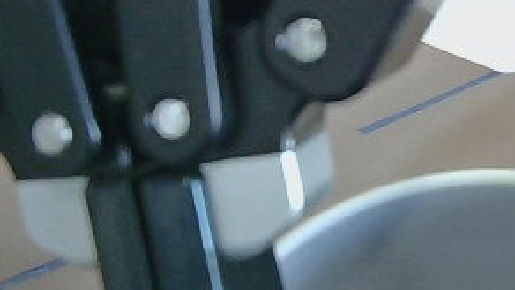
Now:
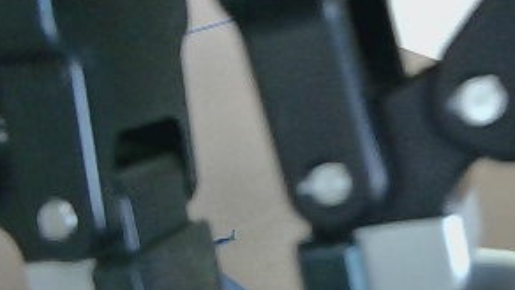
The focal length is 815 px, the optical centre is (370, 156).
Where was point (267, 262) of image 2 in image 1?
hidden
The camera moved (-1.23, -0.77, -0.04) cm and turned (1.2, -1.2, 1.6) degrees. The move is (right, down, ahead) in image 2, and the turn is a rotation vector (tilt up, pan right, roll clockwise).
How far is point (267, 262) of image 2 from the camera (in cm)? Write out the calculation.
Match in image 1: hidden, so can't triangulate
Depth: about 57.9 cm
